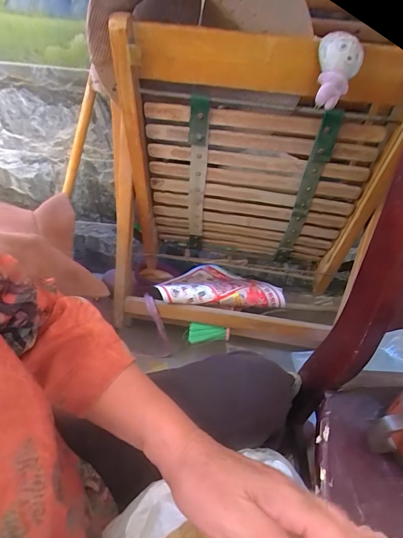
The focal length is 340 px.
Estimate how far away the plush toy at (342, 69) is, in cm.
50.2
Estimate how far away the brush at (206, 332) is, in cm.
82.0
